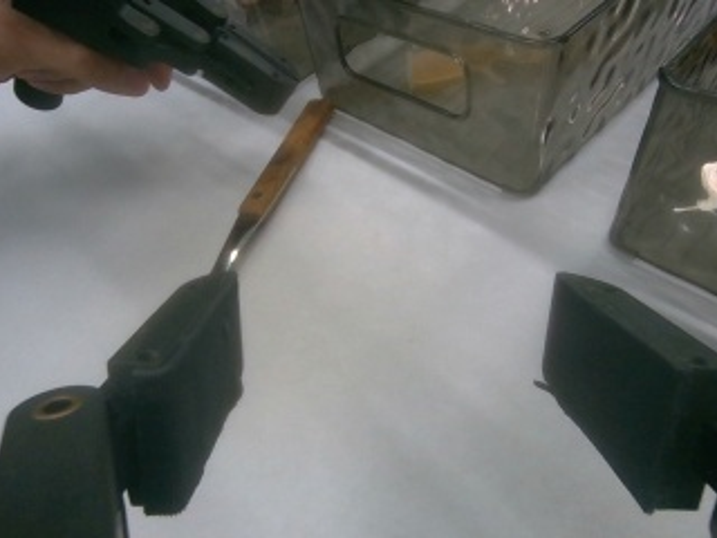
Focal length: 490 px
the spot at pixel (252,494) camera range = 0.166 metres
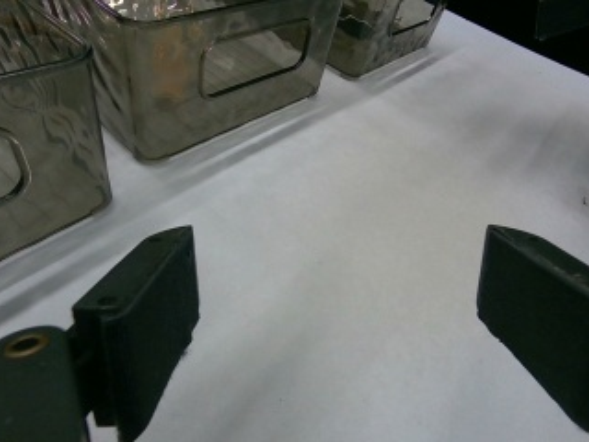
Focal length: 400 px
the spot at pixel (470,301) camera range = 0.199 metres
